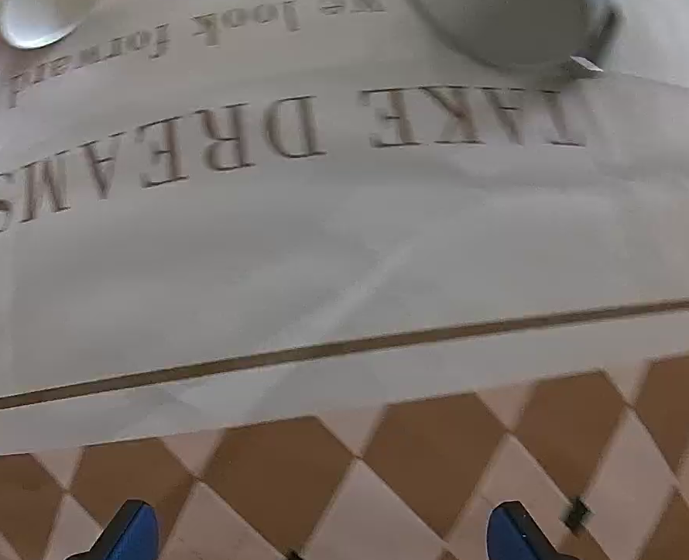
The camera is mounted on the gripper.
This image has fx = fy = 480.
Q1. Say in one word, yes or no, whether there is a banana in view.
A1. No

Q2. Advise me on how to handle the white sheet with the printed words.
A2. Grip it gently by an edge and first clear away the things resting on it so nothing tips over.

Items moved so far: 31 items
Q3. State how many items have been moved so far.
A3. 31 items

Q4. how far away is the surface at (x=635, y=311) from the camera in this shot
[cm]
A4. 19.4cm

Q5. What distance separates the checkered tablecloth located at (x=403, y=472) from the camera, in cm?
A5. 17.5cm

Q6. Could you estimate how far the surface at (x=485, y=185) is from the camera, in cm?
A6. 19.2cm

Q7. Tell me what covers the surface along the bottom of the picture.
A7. It is a brown and pale covering with a diamond pattern.

